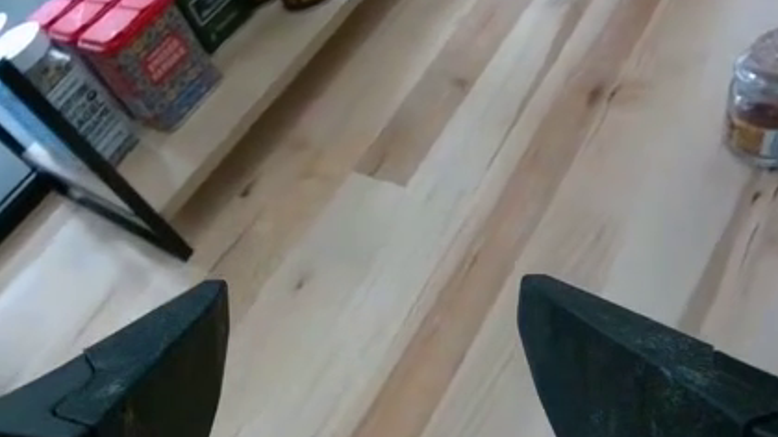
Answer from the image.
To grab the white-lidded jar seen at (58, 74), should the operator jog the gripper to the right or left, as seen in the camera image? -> Left.
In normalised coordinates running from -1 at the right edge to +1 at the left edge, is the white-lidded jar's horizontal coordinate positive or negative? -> Positive.
